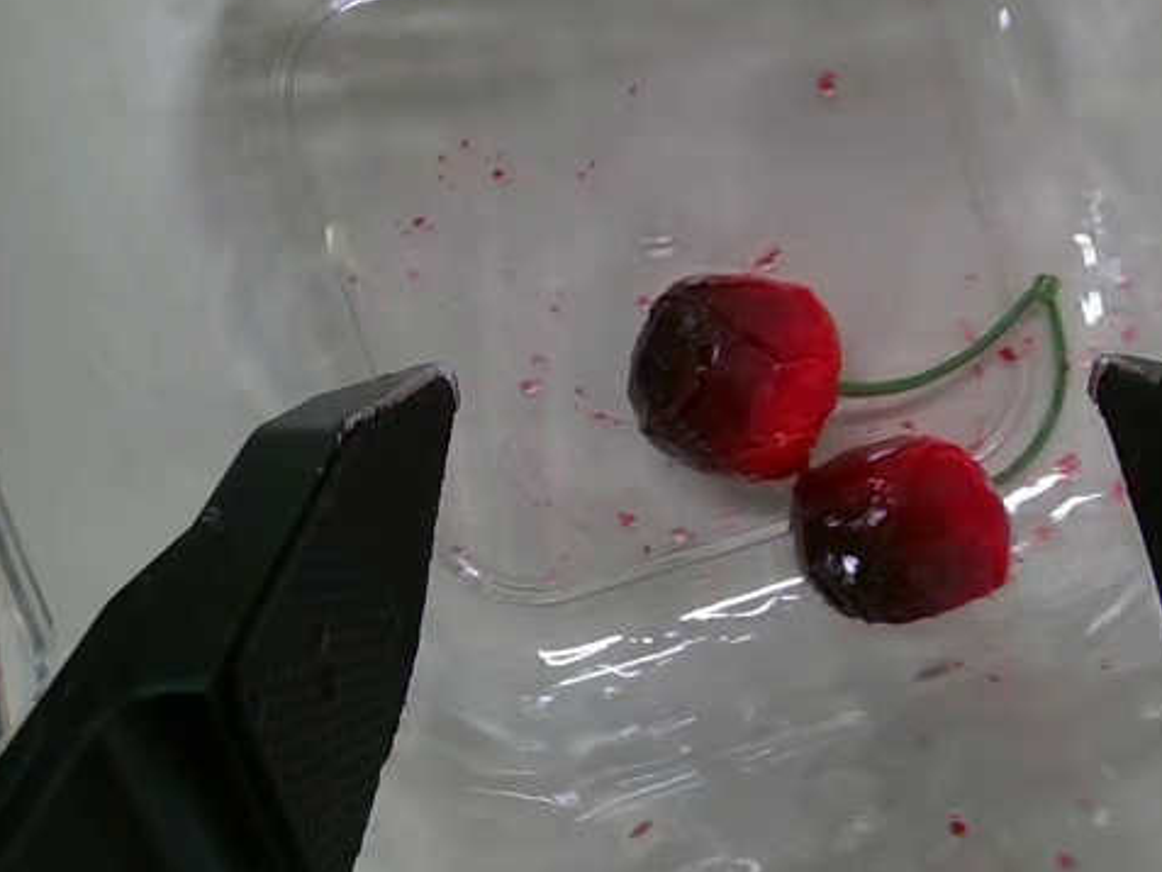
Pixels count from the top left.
(1) Hey, how wide's the red cherry at (900, 524)? Reply in plain English.
Solution: The estimated width of the red cherry at (900, 524) is 2.9cm.
